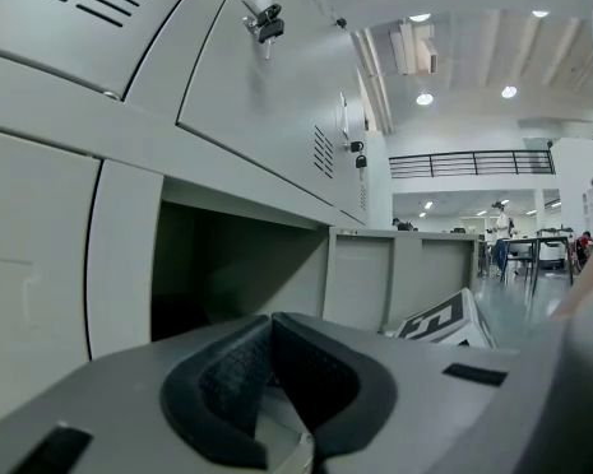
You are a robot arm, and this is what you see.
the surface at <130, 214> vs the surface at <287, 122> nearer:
The surface at <130, 214>
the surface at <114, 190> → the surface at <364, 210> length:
53.8 cm
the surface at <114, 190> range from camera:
6.1 cm
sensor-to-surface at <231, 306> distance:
40.8 cm
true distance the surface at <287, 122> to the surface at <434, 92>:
605.5 cm
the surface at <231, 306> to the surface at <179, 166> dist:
38.5 cm
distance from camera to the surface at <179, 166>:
8.7 cm
